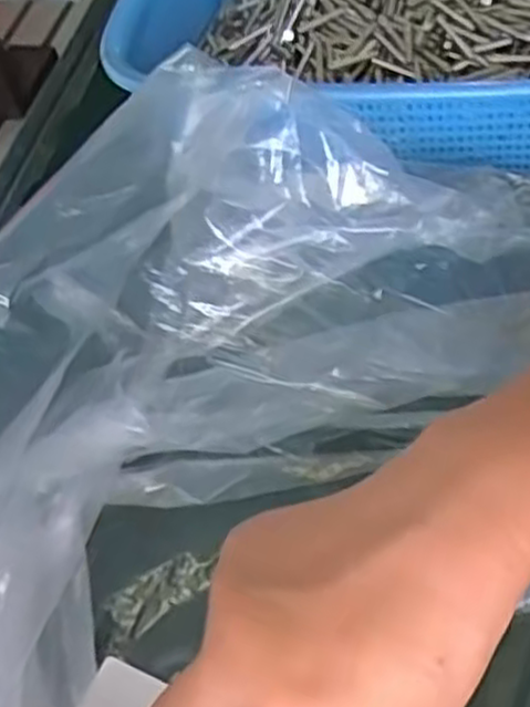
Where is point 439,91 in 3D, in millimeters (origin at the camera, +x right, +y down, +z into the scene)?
(80, -119, 368)

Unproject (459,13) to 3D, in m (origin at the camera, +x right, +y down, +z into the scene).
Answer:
(0.105, -0.183, 0.437)

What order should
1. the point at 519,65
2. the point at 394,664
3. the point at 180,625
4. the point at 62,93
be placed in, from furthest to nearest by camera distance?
1. the point at 62,93
2. the point at 519,65
3. the point at 180,625
4. the point at 394,664

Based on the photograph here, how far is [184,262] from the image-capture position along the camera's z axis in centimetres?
37.5

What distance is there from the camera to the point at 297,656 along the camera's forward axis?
22.7 centimetres

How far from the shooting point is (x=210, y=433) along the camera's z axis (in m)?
0.339

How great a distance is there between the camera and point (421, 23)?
43.9cm

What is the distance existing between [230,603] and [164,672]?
0.091 meters

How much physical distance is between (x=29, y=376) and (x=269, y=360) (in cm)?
10.8

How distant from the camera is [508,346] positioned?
351mm

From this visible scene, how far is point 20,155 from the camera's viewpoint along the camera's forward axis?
48.3cm

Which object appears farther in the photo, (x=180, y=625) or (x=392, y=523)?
(x=180, y=625)

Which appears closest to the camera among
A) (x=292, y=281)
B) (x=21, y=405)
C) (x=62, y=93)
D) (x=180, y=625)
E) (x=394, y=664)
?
(x=394, y=664)

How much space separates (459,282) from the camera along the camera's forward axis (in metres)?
0.355

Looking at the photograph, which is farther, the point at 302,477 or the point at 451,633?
the point at 302,477

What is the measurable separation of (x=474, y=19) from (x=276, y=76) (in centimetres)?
15.6

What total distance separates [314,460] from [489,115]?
0.187 meters

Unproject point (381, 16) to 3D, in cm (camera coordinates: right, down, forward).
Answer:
(6.4, -18.4, 44.6)

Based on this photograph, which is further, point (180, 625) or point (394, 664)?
point (180, 625)

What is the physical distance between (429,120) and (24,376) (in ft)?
0.766

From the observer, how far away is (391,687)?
22.6 cm

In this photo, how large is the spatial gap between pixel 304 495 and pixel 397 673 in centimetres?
12.2

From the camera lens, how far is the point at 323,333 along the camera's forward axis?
13.89 inches
